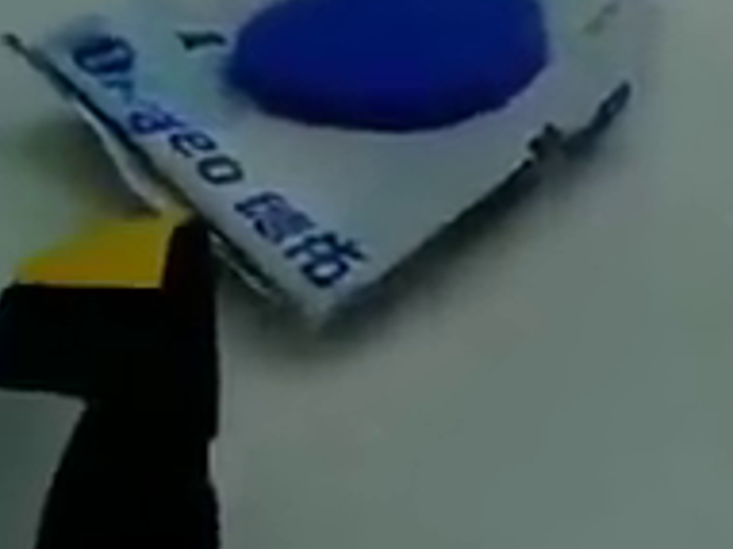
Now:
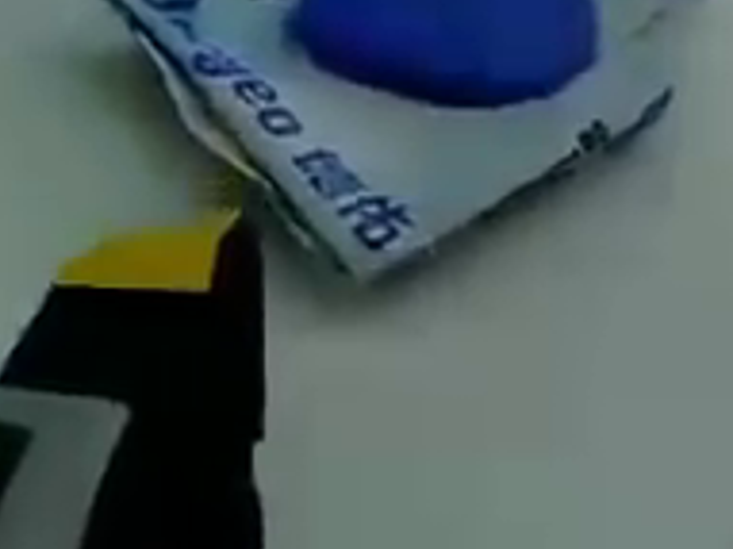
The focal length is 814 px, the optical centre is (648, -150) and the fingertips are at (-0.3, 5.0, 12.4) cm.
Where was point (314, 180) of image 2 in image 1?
[258, 224]
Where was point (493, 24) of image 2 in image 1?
[438, 42]
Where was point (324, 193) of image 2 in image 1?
[270, 237]
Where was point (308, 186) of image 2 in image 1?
[253, 231]
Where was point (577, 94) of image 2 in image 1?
[530, 100]
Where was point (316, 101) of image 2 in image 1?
[258, 145]
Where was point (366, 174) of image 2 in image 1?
[313, 212]
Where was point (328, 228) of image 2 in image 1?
[276, 271]
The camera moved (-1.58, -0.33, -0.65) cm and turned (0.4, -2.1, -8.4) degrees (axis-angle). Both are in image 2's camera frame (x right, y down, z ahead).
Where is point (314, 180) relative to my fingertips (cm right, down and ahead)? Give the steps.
Same point in image 1: (258, 224)
Lens distortion: too large to triangulate
Depth by eye ≈ 15.6 cm
Right of the camera ≈ -7.3 cm
Down from the camera ≈ 7.2 cm
From the fingertips = (right, down, depth) - fingertips = (-7.3, 7.2, 15.6) - (-0.3, 5.0, 12.4) = (-7.0, 2.2, 3.2) cm
Between the fingers? no
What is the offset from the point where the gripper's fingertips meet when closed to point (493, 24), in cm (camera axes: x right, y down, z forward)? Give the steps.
Same point in image 1: (438, 42)
Lens distortion: too large to triangulate
Depth by eye ≈ 24.6 cm
Right of the camera ≈ -4.8 cm
Down from the camera ≈ 5.4 cm
From the fingertips = (right, down, depth) - fingertips = (-4.8, 5.4, 24.6) - (-0.3, 5.0, 12.4) = (-4.5, 0.4, 12.2) cm
Between the fingers? no
